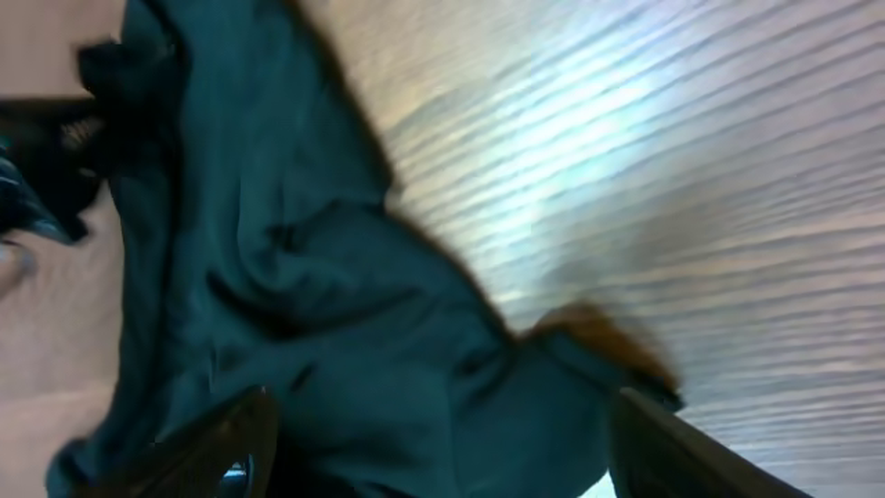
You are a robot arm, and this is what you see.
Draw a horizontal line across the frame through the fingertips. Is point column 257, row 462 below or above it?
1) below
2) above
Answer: 1
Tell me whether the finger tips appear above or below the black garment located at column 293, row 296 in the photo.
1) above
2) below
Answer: 2
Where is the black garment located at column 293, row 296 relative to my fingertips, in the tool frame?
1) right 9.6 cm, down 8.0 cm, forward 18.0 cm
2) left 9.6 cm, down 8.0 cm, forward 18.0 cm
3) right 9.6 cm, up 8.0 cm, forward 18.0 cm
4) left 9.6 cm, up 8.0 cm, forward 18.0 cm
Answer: 2
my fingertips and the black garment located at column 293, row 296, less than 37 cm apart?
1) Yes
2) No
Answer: 1
